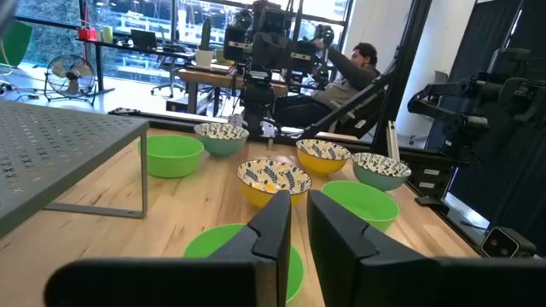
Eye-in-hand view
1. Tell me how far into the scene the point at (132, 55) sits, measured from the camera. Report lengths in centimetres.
350.4cm.
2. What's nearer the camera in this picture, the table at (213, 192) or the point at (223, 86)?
The table at (213, 192).
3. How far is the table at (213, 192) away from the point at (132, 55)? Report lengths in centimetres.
373.4cm.
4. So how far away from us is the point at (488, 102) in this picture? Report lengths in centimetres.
71.3cm.
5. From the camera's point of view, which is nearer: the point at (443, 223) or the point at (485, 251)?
The point at (485, 251).
